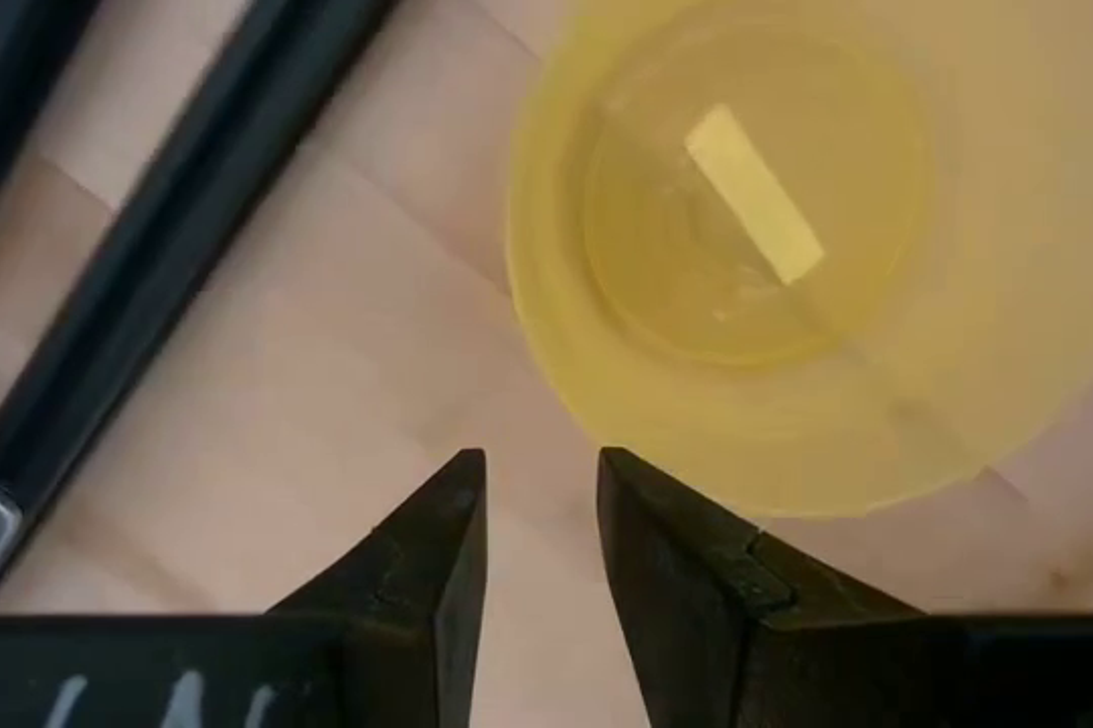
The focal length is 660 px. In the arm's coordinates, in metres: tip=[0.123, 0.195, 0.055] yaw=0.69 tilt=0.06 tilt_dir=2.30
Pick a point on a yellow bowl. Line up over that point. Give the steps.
Yellow bowl: pixel (681, 298)
Going straight down, the gripper lands at: (523, 372)
Gap right in the image ≈ 0.039 m
Gap up in the image ≈ 0.020 m
Image right, in the arm's axes = (cos(yaw), sin(yaw)) = (cos(0.69), sin(0.69)) = (0.771, 0.637)
Image up, in the arm's axes = (-sin(yaw), cos(yaw)) = (-0.637, 0.771)
Move = gap right × image right + gap up × image up = 0.039 × (0.771, 0.637) + 0.020 × (-0.637, 0.771) = (0.017, 0.040) m
Target = tip + move = (0.123, 0.195) + (0.017, 0.040) = (0.140, 0.235) m
Distance to move = √(0.017² + 0.040²) = 0.043 m
Lined up before the move (within 0.02 m)? 0.043 ≥ 0.02, so no
